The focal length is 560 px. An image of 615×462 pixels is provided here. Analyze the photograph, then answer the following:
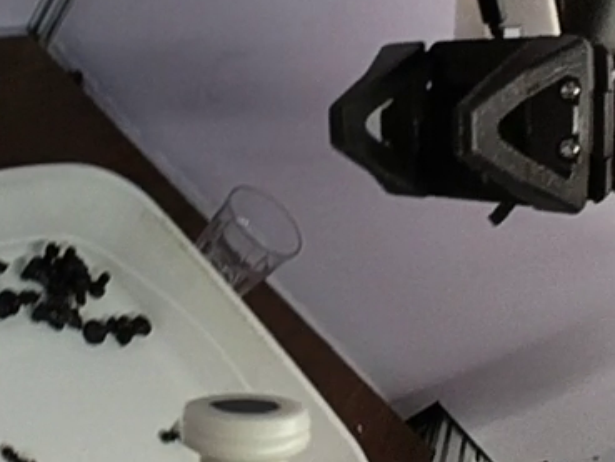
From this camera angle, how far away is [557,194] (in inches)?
7.27

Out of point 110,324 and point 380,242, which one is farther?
point 380,242

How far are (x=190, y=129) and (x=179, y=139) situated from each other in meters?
0.021

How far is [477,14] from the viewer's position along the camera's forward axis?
22.4 centimetres

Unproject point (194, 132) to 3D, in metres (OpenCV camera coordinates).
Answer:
(-0.132, -0.116, 0.643)

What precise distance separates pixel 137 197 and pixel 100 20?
34.4 centimetres

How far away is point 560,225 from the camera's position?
0.551 m

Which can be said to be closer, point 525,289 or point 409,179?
point 409,179

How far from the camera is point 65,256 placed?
40.7 cm

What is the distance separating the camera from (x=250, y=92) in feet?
1.993

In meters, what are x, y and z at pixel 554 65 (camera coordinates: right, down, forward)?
(0.085, -0.055, 0.174)

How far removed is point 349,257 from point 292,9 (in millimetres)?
279

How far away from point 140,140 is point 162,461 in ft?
1.375

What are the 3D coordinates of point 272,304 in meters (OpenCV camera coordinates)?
(-0.036, 0.077, 0.587)

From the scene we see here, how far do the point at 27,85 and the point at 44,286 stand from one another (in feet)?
0.878

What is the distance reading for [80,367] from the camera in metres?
0.372

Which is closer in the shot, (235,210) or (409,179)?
(409,179)

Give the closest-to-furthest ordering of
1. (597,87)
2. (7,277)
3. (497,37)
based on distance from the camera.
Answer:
1. (597,87)
2. (497,37)
3. (7,277)

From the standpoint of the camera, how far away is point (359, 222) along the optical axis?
617 millimetres

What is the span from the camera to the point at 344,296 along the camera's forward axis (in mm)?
649

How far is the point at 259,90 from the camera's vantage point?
23.80 inches

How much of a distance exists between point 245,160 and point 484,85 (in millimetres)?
490

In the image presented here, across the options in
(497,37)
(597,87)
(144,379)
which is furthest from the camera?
(144,379)
